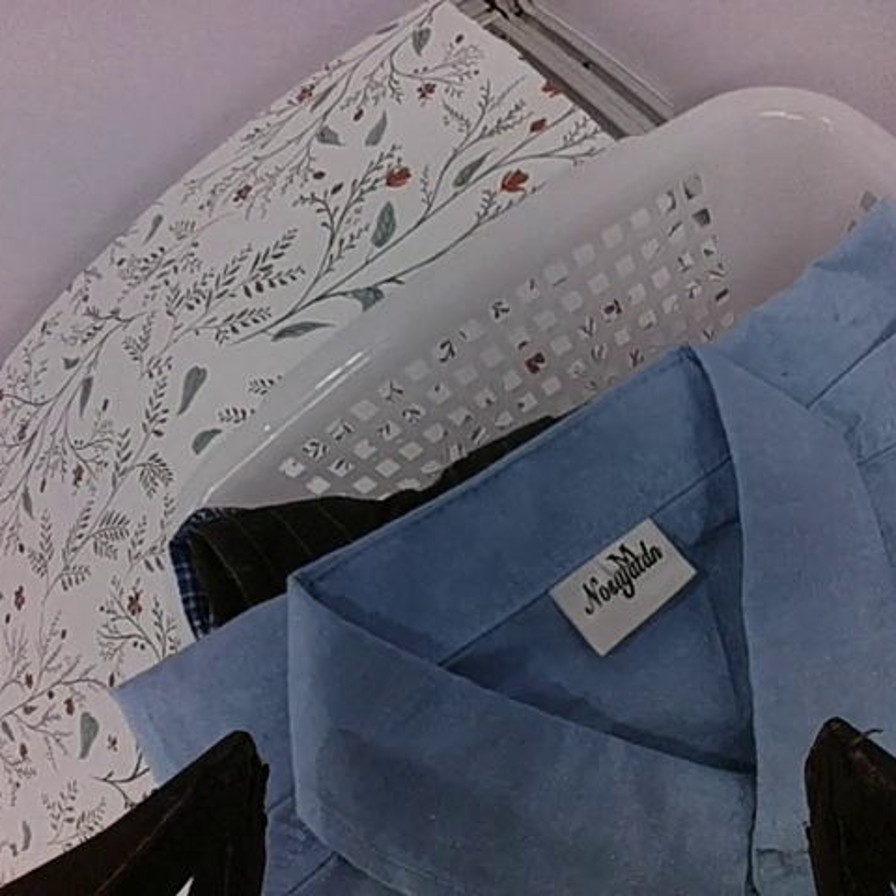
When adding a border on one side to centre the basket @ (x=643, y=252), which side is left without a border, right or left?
left
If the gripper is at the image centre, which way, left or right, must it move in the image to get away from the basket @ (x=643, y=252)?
left
